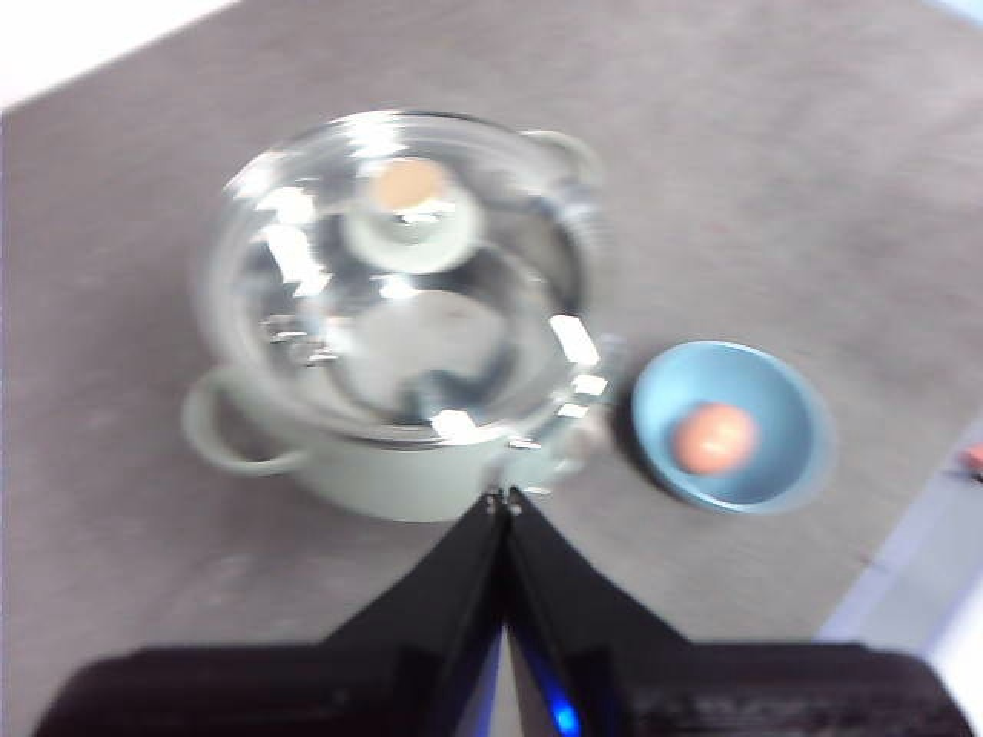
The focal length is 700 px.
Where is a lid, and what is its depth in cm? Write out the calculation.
Pixel: (397, 272)
Endpoints: (198, 280), (598, 276)
Apparent size = √((598 - 198)² + (280 - 276)²) = 400 px
Real size ≈ 22.9 cm
Distance = focal length × real size / apparent size = 700 × 22.9 / 400 = 40.1 cm
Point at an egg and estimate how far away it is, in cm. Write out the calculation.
Pixel: (714, 441)
Endpoints: (673, 439), (756, 439)
Apparent size = 756 - 673 = 83 px
Real size ≈ 5.6 cm
Distance = focal length × real size / apparent size = 700 × 5.6 / 83 = 47.2 cm
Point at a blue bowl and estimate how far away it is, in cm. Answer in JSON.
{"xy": [701, 372], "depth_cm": 48.9}
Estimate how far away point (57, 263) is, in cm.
56.6
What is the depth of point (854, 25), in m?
0.752
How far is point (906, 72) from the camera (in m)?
0.716
